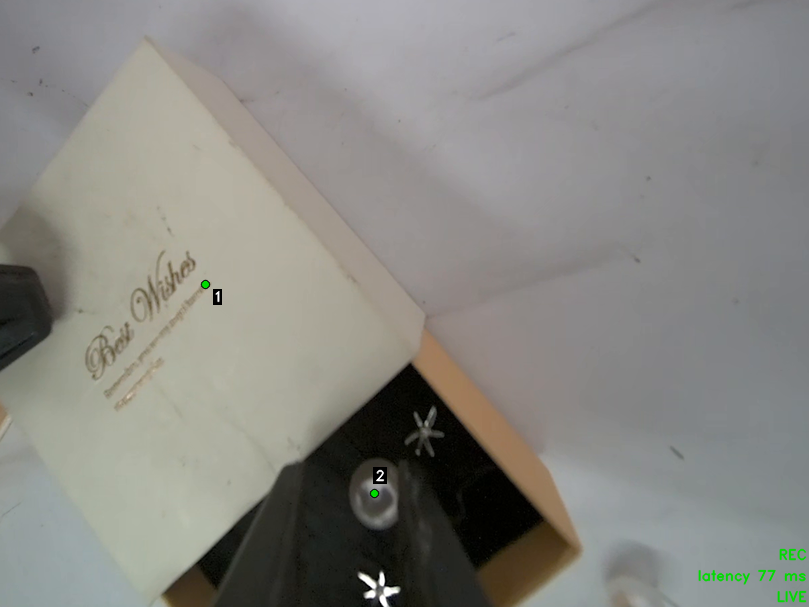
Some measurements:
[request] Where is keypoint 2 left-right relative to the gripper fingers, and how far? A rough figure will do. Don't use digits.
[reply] Five millimetres to the right
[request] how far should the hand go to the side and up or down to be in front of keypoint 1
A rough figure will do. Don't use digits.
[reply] Thirty-four millimetres to the left, then thirty-four millimetres up
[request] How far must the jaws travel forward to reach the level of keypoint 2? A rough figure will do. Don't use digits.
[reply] Eight millimetres
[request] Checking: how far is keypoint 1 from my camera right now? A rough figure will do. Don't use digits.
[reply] One hundred four millimetres
